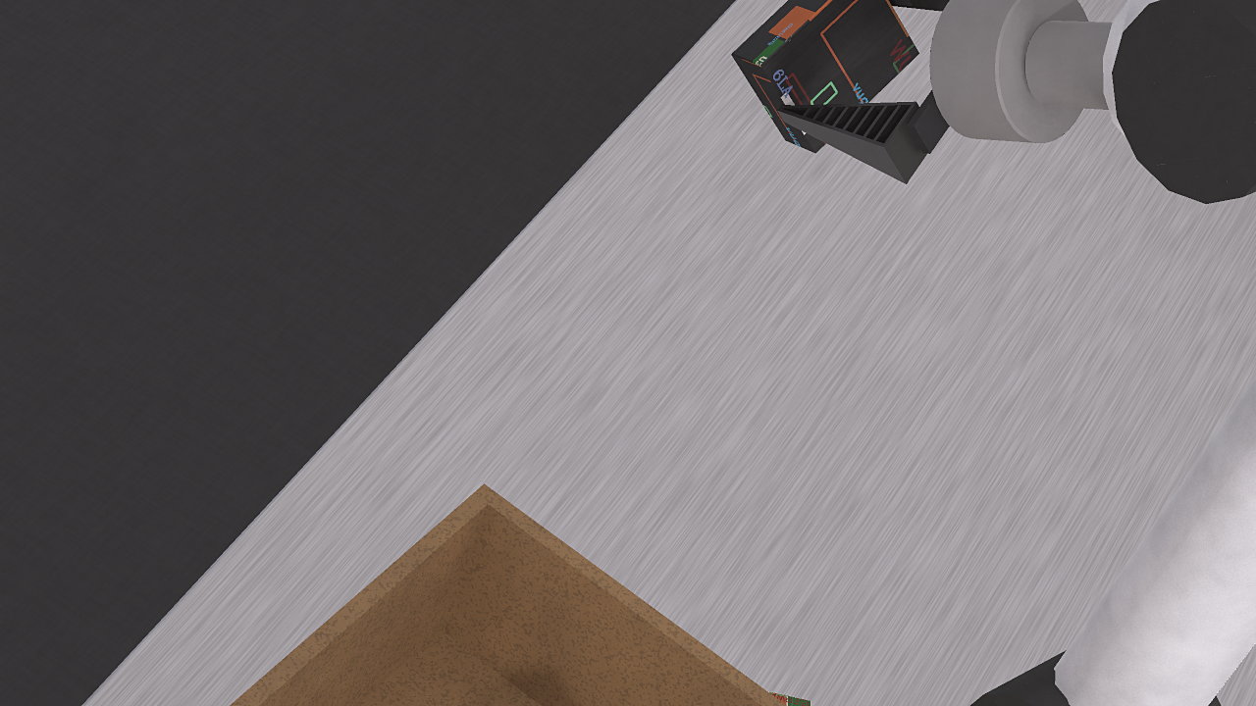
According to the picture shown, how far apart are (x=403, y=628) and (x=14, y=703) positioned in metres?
1.046

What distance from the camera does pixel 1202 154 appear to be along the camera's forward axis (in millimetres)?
1403

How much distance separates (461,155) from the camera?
329.2 cm

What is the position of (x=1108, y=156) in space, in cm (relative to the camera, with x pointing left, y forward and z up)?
(-37.1, 225.7, 15.2)

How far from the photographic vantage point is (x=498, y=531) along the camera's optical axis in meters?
1.668

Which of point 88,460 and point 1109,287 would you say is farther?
point 88,460

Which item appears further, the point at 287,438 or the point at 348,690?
the point at 287,438

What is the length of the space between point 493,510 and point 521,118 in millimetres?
1743

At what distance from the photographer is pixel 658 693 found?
1658 mm

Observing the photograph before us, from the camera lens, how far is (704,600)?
1.822 meters

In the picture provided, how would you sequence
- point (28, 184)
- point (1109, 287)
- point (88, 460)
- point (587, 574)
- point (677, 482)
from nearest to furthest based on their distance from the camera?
point (587, 574)
point (677, 482)
point (1109, 287)
point (88, 460)
point (28, 184)

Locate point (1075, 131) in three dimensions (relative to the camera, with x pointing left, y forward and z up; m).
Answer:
(-0.348, 2.268, 0.172)

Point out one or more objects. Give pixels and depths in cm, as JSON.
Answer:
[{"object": "box", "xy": [823, 57], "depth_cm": 161.6}]

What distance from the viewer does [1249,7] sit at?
4.502 feet

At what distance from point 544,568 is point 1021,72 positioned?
397 mm

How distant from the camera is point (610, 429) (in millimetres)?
1903

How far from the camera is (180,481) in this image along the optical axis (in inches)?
112.02

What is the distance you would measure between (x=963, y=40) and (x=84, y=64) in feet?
6.174
